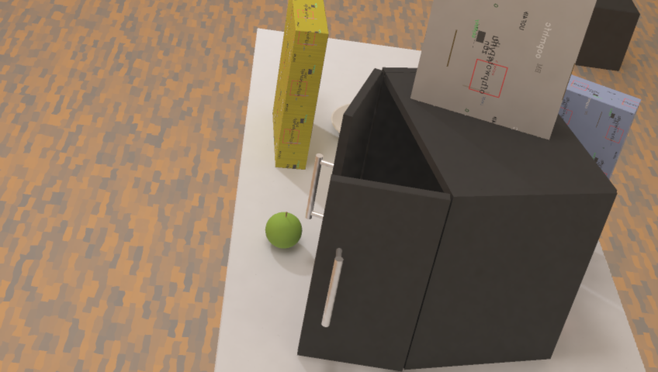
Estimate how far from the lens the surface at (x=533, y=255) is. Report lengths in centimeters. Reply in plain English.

About 136cm.

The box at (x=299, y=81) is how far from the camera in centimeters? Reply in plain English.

It's roughly 171cm from the lens.

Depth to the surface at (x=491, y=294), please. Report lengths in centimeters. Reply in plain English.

About 139cm.

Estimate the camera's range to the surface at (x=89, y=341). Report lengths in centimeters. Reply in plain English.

I'd estimate 261cm.

